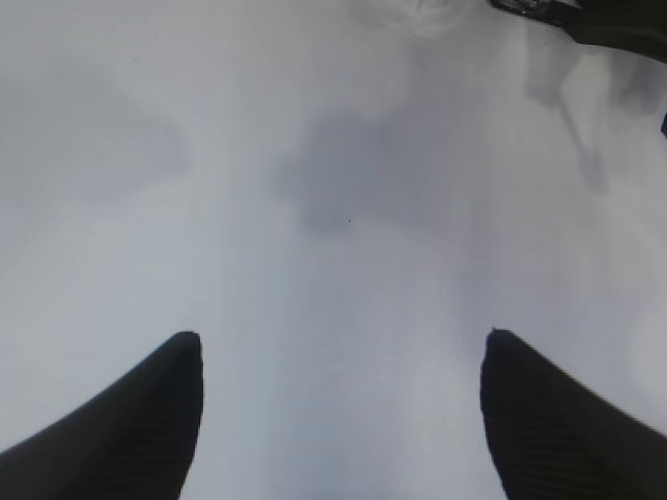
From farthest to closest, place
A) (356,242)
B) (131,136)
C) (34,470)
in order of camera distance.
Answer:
(356,242) > (131,136) > (34,470)

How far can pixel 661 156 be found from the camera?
326mm

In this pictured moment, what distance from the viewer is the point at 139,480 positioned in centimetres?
8.4

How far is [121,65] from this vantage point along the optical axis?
0.248 m

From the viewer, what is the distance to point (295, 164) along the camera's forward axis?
270mm

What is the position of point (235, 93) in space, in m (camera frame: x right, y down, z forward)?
(-0.050, -0.071, 0.261)

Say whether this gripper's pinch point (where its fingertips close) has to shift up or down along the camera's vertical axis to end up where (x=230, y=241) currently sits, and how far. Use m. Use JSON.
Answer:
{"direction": "up", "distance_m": 0.028}

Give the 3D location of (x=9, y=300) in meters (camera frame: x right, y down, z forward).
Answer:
(-0.149, 0.031, 0.238)

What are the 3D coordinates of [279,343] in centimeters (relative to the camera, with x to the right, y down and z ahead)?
(-2.8, 5.8, 26.9)

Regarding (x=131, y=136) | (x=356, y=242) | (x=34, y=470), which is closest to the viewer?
(x=34, y=470)

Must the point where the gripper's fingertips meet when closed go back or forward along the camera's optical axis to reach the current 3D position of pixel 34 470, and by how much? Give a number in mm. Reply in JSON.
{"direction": "back", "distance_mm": 54}

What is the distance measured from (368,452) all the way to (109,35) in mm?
251

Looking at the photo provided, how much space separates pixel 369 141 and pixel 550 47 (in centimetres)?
12.6

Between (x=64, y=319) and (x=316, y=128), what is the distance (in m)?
0.155

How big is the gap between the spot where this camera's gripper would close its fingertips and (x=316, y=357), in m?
0.158

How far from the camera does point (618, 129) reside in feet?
1.043

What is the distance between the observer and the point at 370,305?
28.1cm

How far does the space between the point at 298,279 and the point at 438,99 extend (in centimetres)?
12.7

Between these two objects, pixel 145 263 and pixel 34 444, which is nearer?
pixel 34 444

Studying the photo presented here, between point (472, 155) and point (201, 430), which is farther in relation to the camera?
point (472, 155)

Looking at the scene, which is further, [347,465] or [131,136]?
[347,465]

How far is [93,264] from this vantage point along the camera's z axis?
24.7cm

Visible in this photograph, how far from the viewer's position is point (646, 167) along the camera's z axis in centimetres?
32.4

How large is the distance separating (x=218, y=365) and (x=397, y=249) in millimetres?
113

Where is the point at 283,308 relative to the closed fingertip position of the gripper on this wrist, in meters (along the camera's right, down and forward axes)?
(-0.028, 0.008, 0.149)

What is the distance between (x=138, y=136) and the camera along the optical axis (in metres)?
0.251
